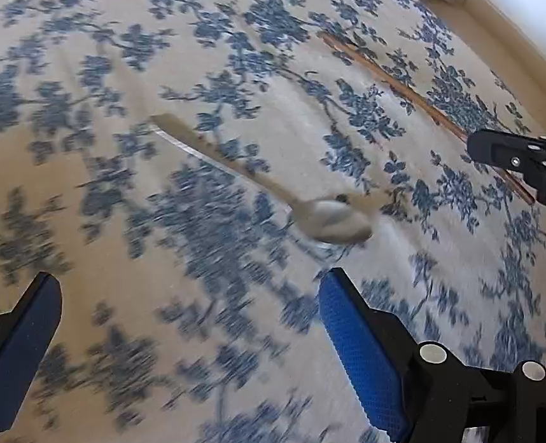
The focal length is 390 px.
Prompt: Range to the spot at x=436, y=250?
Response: About 0.226 meters

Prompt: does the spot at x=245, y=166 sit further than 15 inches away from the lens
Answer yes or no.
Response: No

